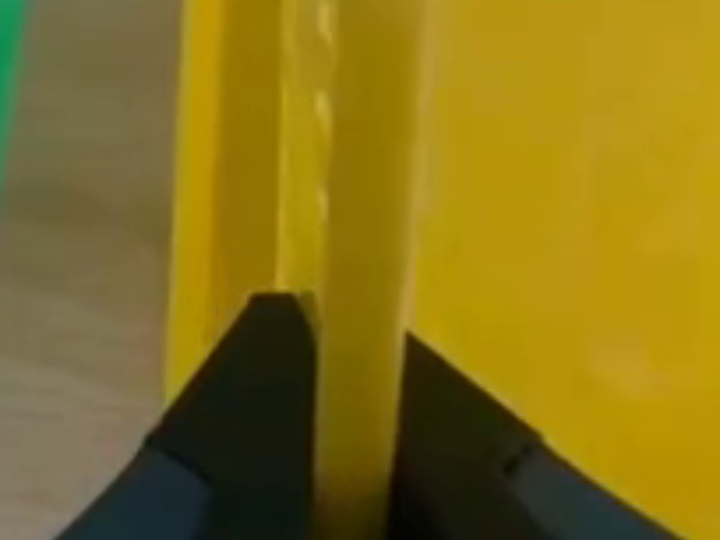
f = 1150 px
**Question:** Give me the depth of point (605,453).
1. 104 mm 2. 23 mm 3. 222 mm 4. 49 mm
**Answer:** 3

**Question:** 140 mm — is point (591,174) closer than that to the camera?
1. Yes 2. No
**Answer:** 2

**Question:** Tell me if point (718,305) is farther away than point (351,485).
1. Yes 2. No
**Answer:** 1

